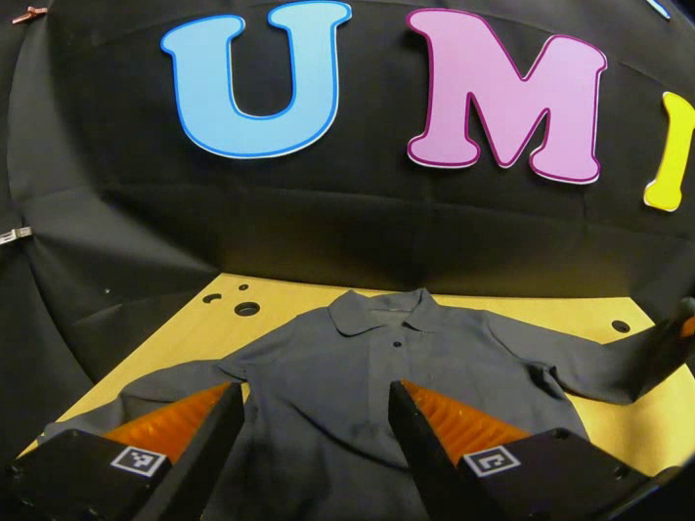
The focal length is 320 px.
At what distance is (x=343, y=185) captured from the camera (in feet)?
1.636

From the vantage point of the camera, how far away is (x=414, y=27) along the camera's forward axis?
0.320 meters

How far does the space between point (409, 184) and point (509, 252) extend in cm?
24.8

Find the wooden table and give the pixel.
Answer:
[654,421]

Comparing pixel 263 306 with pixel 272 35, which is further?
pixel 263 306

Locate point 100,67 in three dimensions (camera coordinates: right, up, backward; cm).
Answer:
(-52.6, 47.6, -38.7)

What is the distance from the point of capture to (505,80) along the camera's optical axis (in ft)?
1.111

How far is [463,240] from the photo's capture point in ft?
1.759

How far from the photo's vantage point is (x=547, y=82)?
1.055 feet

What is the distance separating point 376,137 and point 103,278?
75.3 cm

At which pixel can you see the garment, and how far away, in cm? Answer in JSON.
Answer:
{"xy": [327, 387], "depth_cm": 39.5}

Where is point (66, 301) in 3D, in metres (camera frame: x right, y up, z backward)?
(-0.699, -0.131, -0.545)

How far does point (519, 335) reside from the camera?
19.20 inches

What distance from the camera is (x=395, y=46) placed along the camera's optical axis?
13.65 inches

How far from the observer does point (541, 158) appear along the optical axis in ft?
1.301

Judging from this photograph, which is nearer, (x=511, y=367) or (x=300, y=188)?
(x=511, y=367)

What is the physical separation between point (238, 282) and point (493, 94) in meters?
0.685

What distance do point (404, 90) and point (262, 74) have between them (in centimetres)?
22.4
